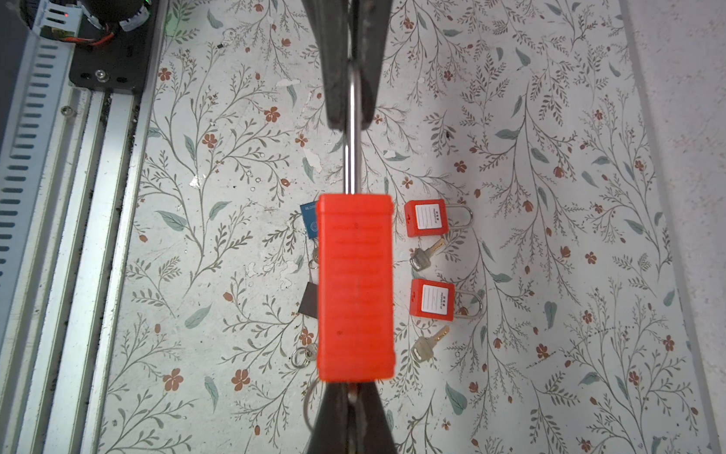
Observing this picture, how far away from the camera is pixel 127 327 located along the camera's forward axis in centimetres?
28.0

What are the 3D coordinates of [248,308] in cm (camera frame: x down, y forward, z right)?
(8.1, 30.7, -12.2)

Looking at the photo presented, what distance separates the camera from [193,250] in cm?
30.6

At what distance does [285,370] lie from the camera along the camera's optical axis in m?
0.303

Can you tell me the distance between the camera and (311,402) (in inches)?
11.92

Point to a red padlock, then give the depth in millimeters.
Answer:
(428, 218), 347 millimeters

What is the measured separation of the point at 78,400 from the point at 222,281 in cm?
15.5

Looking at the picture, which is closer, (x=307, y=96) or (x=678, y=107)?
(x=307, y=96)

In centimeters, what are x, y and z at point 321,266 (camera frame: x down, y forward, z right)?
(1.0, 7.6, -1.1)

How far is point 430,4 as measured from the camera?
43.4 cm

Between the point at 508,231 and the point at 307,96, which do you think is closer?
the point at 307,96

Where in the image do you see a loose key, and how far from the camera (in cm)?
(423,253), 35.8 cm

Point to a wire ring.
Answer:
(306,405)

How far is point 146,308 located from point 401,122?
1.156 feet

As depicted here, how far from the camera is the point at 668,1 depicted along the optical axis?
49.4 centimetres

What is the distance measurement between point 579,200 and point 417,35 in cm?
31.7

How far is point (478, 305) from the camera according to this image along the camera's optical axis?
0.361 metres

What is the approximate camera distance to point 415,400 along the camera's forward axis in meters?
0.325

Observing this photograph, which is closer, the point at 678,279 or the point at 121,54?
the point at 121,54

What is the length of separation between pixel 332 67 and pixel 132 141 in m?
0.344
